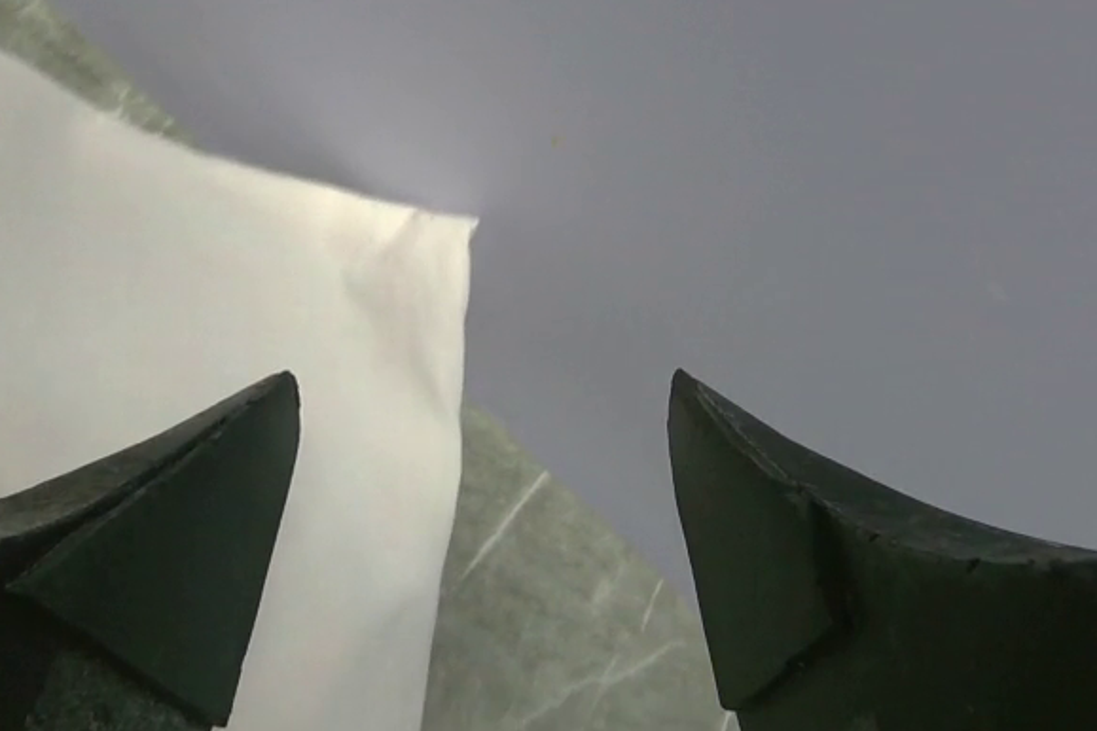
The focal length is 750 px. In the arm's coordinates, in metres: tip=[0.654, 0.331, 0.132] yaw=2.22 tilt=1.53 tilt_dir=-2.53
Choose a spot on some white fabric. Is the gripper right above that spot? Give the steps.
White fabric: pixel (93, 279)
Spot straight below the gripper: (237, 529)
Offset right in the picture ≈ -0.060 m
Offset up in the picture ≈ 0.057 m
Picture right, in the arm's axes = (cos(yaw), sin(yaw)) = (cos(2.22), sin(2.22)) = (-0.605, 0.797)
Picture up, in the arm's axes = (-sin(yaw), cos(yaw)) = (-0.797, -0.605)
Move = offset right × picture right + offset up × picture up = -0.060 × (-0.605, 0.797) + 0.057 × (-0.797, -0.605) = (-0.009, -0.082) m
Goal = tip + move = (0.654, 0.331) + (-0.009, -0.082) = (0.645, 0.249) m
Length of the move = √((-0.009)² + (-0.082)²) = 0.082 m
Lined up (within 0.02 m)? 0.082 ≥ 0.02, so no
